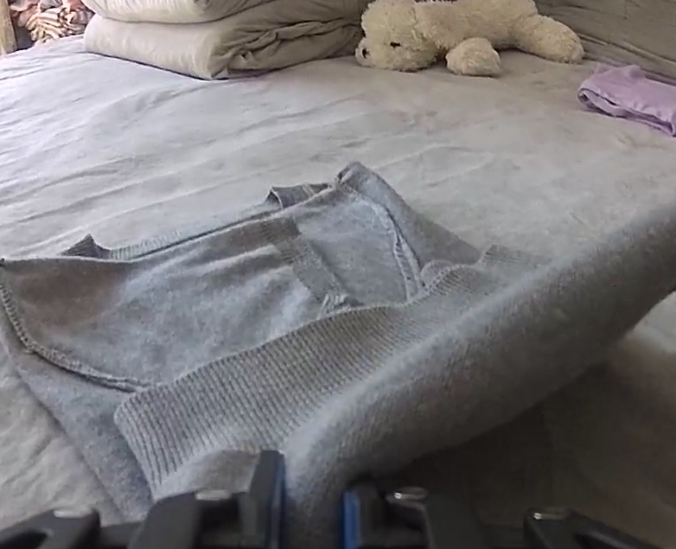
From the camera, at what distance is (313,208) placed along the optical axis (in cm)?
45.1

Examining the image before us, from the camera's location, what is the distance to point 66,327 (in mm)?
334

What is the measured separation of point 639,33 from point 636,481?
2.755ft

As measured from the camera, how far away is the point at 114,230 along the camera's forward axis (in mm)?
476

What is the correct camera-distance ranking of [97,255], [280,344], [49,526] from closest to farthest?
1. [49,526]
2. [280,344]
3. [97,255]

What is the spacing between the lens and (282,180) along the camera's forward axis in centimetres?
55.5

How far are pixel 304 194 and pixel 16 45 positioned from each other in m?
2.221

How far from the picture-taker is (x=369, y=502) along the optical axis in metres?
0.110

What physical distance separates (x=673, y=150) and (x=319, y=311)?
0.465m

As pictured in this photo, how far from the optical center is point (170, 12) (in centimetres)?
91.2

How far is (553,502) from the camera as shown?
0.767 feet

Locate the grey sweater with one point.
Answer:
[280,327]

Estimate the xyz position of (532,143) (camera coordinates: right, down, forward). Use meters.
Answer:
(0.195, -0.132, 0.621)

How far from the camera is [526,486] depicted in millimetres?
242

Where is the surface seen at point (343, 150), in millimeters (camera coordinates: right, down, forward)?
(6, -120, 616)

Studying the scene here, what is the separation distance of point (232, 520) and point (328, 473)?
0.032 m

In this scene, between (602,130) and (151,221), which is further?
(602,130)

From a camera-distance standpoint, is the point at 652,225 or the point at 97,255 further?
the point at 97,255
